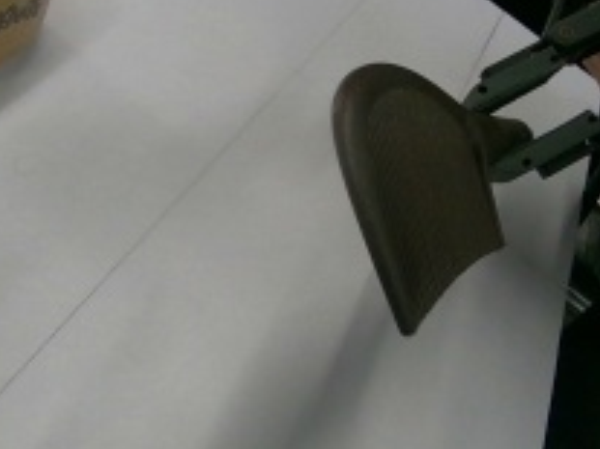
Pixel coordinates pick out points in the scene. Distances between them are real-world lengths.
How far is it from the spot at pixel <427, 33> over to the spot at pixel <523, 296>?
=> Around 0.207 m.
What's the z-distance of the spot at pixel <157, 244> from the camera?
=> Around 0.254 m.
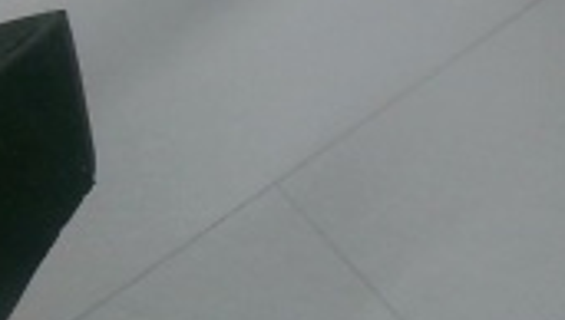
How far is it from the spot at pixel <404, 298> over to the spot at pixel <120, 47>?
=> Around 0.127 m.
What's the z-distance of the spot at pixel <232, 57> from the camera?
=> Around 0.254 m.
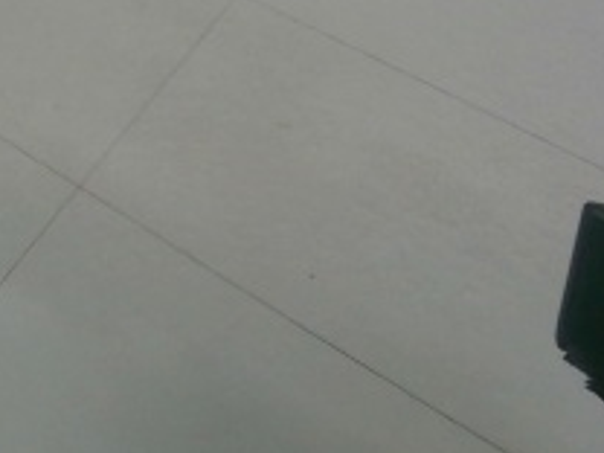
How far is it from the spot at pixel <529, 268> over to the spot at pixel <506, 419>?
=> Around 0.044 m.
What's the z-distance of the spot at pixel <529, 268> from the camera?
=> Around 0.197 m.
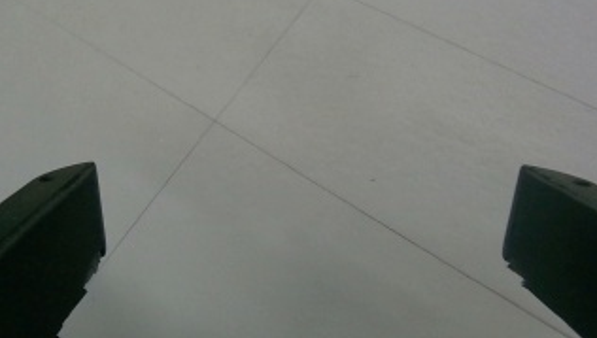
How far is it from the spot at pixel <305, 276> over to the spot at pixel <17, 223>?
=> Around 0.119 m.
What's the z-distance of the spot at pixel <435, 252> from the camera?
=> Around 0.167 m.
